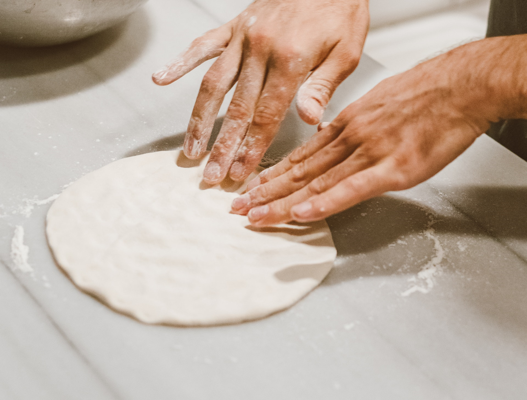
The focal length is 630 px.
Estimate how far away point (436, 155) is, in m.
0.528
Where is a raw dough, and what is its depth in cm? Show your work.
Location: (179, 246)
Edges: (48, 214), (322, 277)
Size in pixels = √((322 − 48)² + (277 − 214)²) = 281 px
Physical size ≈ 23.5 cm
Depth = focal length × physical size ÷ size in pixels = 630 × 23.5 ÷ 281 = 52.7 cm
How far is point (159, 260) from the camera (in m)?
0.516
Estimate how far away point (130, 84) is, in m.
0.673
